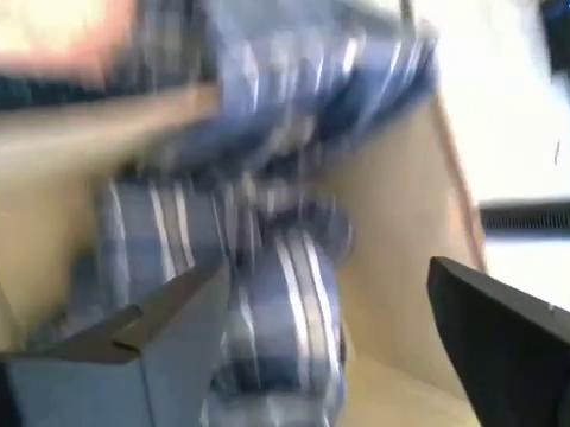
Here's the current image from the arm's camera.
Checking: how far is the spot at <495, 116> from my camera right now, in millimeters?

1963 millimeters.

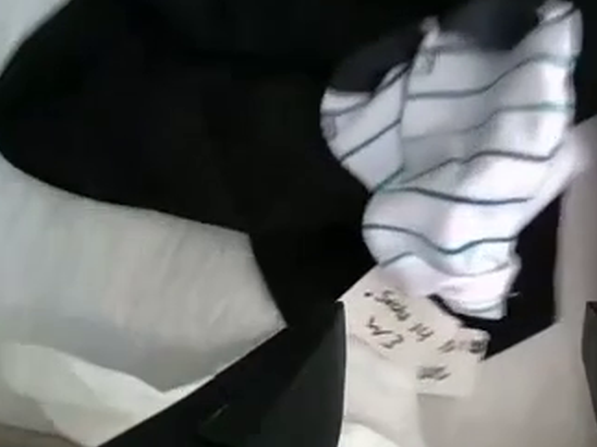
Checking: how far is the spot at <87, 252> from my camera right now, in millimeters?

272 millimeters.

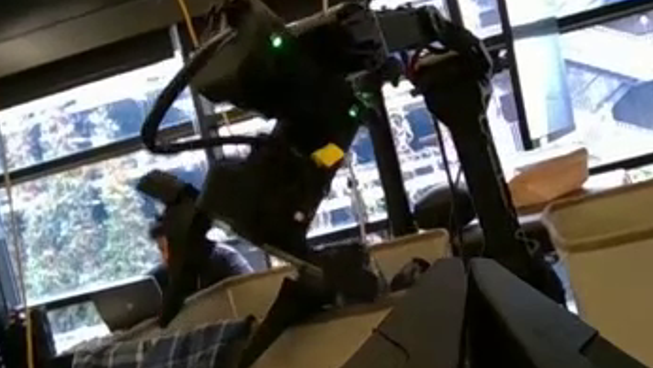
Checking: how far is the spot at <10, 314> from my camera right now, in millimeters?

2471 millimeters.

